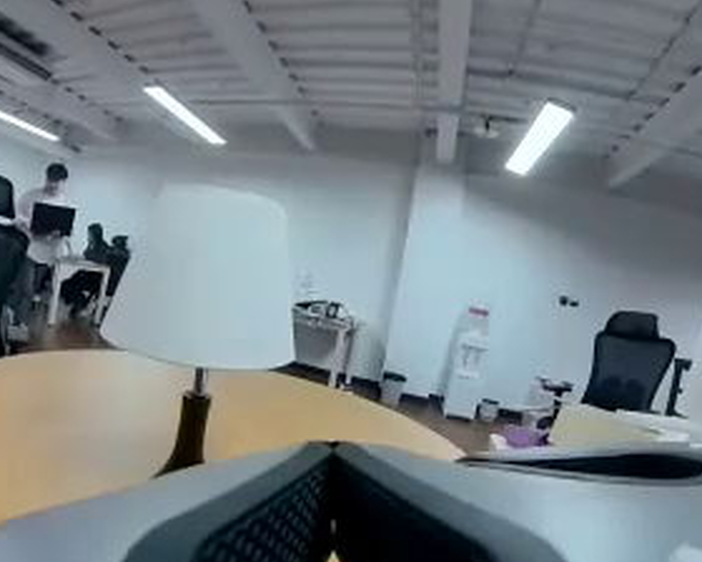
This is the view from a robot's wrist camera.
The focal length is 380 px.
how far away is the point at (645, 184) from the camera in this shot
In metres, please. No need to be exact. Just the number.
3.7
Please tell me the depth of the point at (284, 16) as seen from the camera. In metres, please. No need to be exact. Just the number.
2.5
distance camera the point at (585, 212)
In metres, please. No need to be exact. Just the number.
3.8
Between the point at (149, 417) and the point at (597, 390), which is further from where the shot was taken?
point at (597, 390)
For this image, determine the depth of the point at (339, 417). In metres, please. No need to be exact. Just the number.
0.9
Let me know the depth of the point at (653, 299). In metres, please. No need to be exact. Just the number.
3.7
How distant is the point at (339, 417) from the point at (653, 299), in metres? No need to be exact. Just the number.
4.4
